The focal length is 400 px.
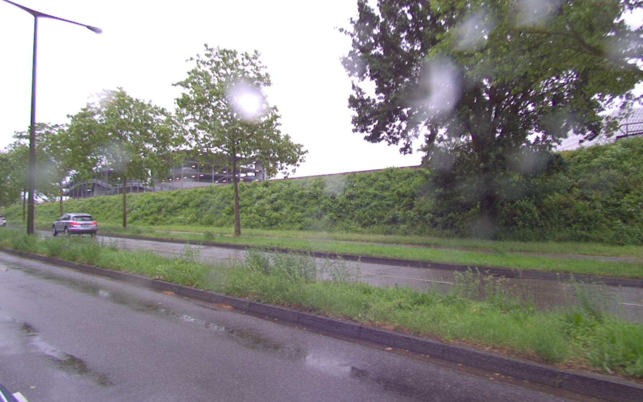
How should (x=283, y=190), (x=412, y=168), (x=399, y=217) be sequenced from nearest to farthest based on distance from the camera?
(x=399, y=217), (x=412, y=168), (x=283, y=190)

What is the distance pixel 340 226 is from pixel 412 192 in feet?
20.3

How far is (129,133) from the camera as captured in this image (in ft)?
103

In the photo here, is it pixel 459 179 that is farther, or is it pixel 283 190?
pixel 283 190

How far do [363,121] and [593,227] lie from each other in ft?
43.9

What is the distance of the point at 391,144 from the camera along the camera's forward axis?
2549 centimetres

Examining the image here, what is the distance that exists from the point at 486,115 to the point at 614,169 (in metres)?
10.8

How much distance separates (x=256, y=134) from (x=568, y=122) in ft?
50.5

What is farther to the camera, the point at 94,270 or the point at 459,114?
the point at 459,114

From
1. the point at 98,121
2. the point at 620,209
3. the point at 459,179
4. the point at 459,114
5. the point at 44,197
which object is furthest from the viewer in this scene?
the point at 44,197

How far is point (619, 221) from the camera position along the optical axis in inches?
783

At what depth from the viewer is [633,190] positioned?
21.7m

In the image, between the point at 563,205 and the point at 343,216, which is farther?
the point at 343,216

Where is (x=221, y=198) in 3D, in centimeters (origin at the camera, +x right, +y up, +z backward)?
(-1240, 31, -4932)

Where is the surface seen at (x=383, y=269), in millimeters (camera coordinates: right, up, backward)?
(2157, -2323, -13802)

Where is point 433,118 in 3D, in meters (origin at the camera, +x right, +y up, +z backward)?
(5.40, 3.85, -19.16)

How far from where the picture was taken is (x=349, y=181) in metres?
38.4

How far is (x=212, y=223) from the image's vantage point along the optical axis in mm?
44145

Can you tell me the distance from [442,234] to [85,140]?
2773 cm

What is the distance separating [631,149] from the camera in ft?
81.6

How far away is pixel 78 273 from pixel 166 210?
158ft

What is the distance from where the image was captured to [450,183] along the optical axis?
923 inches

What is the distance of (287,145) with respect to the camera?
72.8ft
